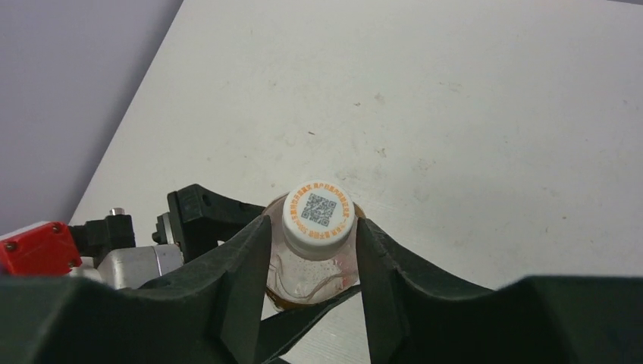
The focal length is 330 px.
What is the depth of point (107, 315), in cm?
3.5
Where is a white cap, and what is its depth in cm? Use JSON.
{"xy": [318, 216], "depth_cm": 13.3}
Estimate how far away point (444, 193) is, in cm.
49.6
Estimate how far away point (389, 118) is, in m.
0.544
